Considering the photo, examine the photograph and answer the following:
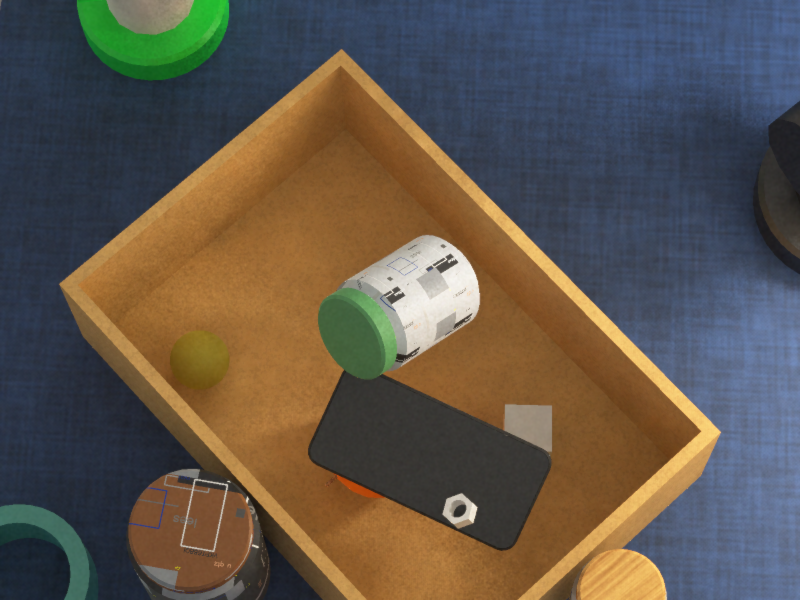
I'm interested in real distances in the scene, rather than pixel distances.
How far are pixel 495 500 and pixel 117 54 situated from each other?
45.2 centimetres

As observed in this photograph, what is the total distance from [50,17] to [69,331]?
0.833ft

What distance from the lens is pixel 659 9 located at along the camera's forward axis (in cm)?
180.5

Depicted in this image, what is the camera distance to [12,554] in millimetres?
1676

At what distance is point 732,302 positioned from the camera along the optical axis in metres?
1.73

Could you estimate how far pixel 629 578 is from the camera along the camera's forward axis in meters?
1.54

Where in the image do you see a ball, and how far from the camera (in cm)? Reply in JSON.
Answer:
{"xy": [199, 359], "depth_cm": 167.4}

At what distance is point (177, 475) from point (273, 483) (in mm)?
152

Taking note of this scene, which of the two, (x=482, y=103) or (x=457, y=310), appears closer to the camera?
(x=457, y=310)

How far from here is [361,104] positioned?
1.69m

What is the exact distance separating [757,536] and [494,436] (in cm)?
21.8

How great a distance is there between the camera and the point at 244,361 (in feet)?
5.63

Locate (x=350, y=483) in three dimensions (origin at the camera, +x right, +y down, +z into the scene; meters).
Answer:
(-0.034, 0.127, 1.636)

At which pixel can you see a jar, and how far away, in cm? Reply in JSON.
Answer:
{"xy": [399, 307], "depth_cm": 156.6}

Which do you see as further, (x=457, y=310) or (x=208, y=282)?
(x=208, y=282)

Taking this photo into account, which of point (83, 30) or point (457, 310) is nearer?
point (457, 310)

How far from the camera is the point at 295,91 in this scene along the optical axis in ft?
5.43

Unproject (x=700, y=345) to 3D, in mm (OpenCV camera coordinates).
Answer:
(219, 33, 1720)

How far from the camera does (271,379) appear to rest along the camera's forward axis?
1712 millimetres
